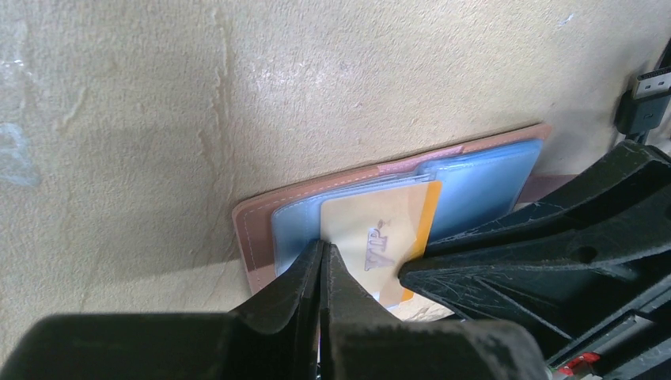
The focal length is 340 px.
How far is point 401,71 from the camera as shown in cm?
11.5

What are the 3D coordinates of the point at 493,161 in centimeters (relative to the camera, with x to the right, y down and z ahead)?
(7.1, -1.5, 15.8)

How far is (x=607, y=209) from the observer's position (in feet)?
0.485

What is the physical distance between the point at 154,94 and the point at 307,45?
42 mm

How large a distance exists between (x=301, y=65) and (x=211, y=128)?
0.105 ft

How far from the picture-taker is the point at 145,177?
3.89 inches

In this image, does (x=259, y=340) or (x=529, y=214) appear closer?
(x=259, y=340)

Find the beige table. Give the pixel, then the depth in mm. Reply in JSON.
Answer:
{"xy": [119, 119], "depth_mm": 86}

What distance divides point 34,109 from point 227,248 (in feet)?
0.239

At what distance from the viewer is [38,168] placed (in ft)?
0.278

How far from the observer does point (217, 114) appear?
0.096 meters

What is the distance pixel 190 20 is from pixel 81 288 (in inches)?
3.77

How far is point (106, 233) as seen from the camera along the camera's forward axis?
10.4cm

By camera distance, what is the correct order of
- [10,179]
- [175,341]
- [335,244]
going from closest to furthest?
[175,341], [10,179], [335,244]

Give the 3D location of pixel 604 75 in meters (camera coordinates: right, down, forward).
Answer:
(0.133, -0.060, 0.170)

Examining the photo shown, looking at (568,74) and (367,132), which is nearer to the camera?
(367,132)

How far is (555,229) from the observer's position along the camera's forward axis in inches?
6.15

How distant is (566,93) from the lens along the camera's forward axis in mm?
166
